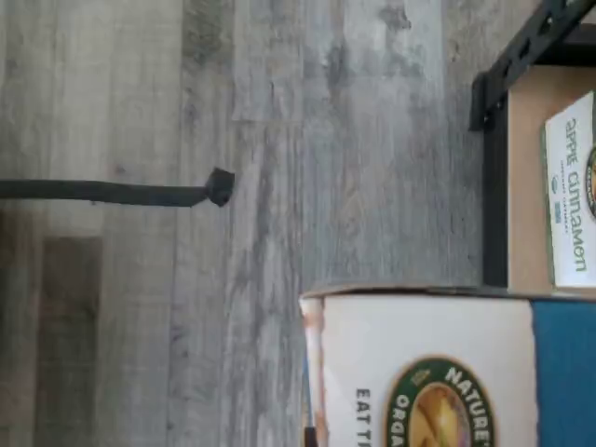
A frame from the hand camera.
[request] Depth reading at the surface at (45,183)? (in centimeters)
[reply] 52.7
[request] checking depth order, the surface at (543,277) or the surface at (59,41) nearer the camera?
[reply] surface at (543,277)
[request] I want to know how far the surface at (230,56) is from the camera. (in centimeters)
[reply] 53.4
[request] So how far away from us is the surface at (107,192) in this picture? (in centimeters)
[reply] 52.4
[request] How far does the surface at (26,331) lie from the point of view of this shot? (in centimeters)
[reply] 51.1
